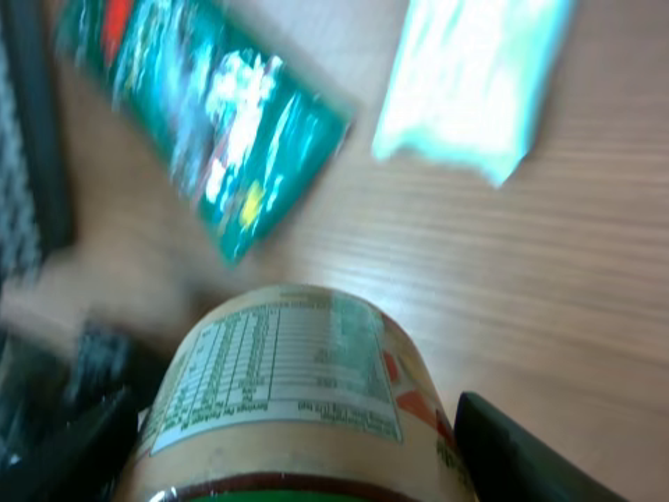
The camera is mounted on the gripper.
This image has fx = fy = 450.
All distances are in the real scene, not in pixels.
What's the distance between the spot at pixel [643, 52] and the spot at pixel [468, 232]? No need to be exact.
114 mm
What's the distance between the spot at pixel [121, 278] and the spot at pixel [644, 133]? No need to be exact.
453 mm
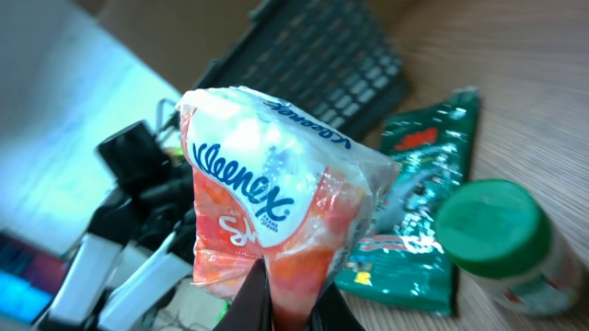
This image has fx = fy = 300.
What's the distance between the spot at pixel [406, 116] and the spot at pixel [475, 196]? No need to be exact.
273 mm
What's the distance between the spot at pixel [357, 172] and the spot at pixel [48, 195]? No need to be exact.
3431 mm
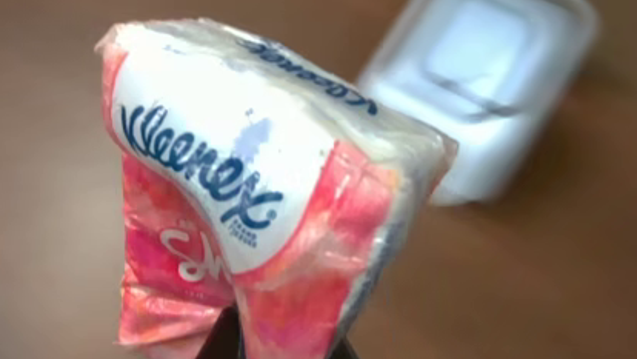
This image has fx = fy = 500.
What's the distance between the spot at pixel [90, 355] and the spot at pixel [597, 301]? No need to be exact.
300 mm
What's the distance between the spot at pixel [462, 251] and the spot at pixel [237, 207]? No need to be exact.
279 mm
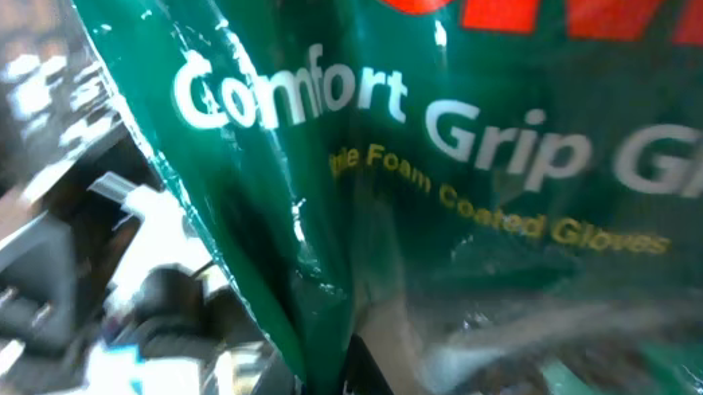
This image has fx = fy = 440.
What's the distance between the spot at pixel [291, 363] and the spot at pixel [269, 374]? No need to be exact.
4 mm
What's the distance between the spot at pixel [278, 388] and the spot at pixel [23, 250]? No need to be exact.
209 mm
